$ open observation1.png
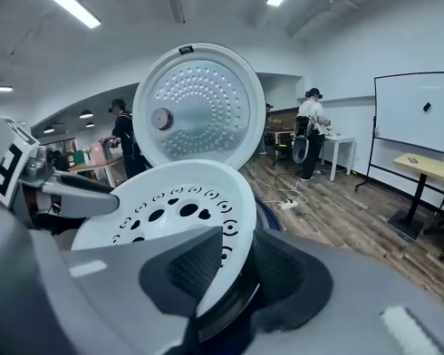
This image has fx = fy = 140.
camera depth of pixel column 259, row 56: 218.0cm
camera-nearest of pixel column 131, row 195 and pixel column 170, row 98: pixel column 131, row 195
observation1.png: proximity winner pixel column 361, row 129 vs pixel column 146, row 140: pixel column 146, row 140
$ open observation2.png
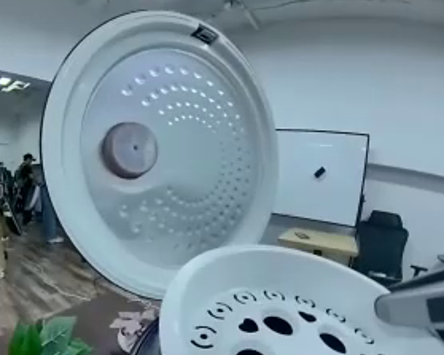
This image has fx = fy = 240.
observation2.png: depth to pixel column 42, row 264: 227.9cm
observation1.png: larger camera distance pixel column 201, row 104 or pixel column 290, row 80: pixel column 290, row 80
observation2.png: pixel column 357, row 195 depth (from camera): 229.6cm
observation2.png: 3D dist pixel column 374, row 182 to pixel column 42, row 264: 386.9cm
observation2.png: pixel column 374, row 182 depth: 235.3cm
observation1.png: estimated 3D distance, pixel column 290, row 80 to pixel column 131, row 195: 380.3cm
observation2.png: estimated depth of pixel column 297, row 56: 272.8cm
